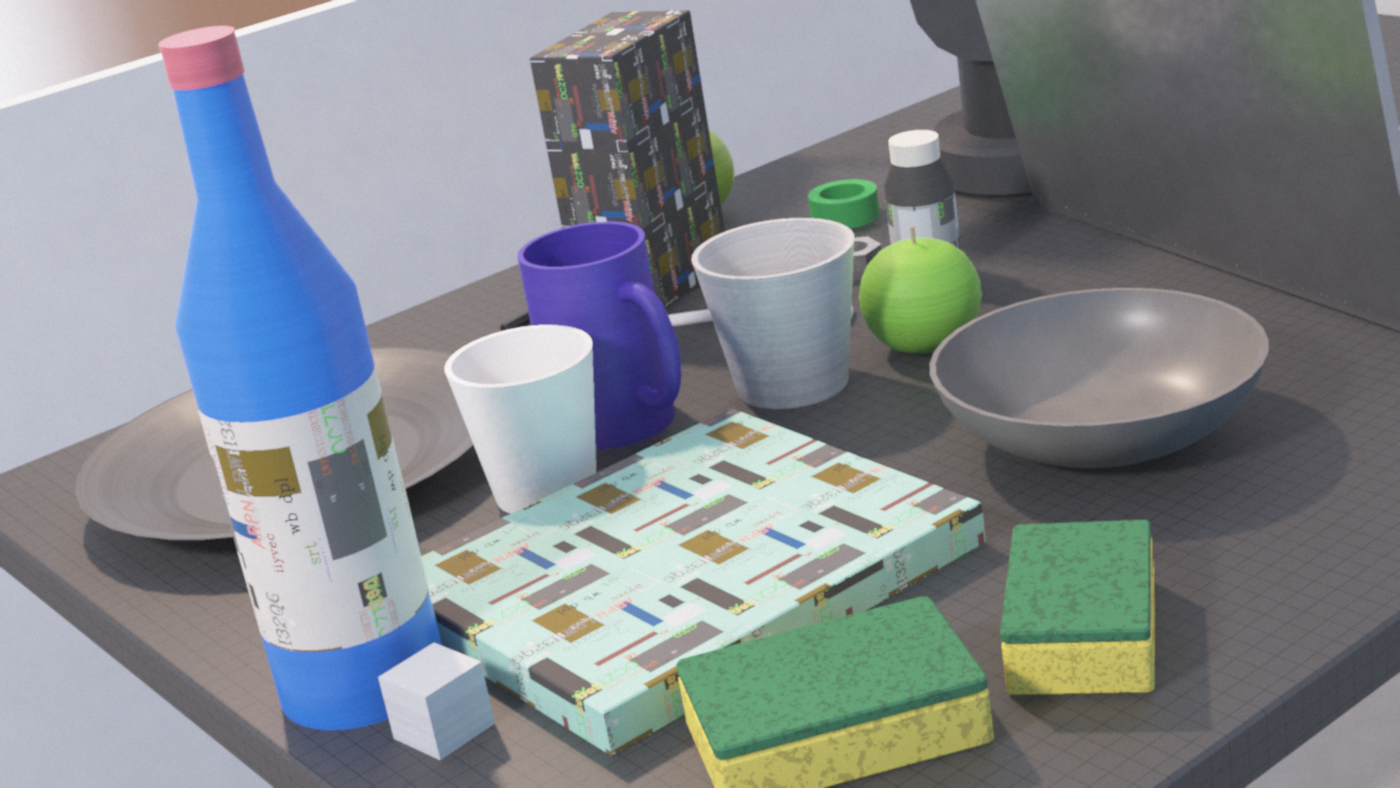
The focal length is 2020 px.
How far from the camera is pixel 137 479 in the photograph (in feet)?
3.731

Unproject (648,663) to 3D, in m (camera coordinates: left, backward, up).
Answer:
(0.022, -0.853, -0.114)

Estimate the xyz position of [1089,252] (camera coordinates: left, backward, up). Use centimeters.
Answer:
(-24.3, -126.1, 8.8)

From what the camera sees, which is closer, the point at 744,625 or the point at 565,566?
the point at 744,625

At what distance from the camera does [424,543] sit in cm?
103.6

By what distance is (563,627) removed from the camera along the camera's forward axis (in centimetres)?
89.1

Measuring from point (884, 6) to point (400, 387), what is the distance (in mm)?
887

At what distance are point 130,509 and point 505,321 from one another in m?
0.287

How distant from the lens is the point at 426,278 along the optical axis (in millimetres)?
1677

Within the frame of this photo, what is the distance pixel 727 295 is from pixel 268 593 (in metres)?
0.330

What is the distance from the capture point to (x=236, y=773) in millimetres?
1672

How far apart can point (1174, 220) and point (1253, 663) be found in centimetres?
45.1

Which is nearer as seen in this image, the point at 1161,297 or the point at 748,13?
the point at 1161,297

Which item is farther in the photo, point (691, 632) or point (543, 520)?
point (543, 520)

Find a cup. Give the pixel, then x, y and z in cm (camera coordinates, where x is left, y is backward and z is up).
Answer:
(531, 416), at (8.5, -101.4, -1.1)

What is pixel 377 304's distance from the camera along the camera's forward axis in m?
1.653

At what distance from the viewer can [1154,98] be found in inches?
45.92

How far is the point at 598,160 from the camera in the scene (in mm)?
1243
